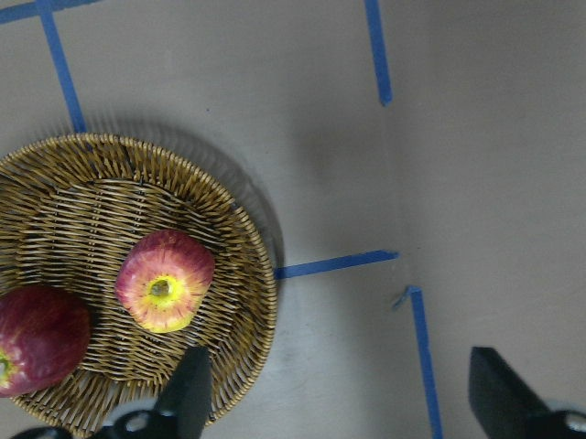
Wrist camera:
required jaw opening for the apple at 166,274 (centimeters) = 6
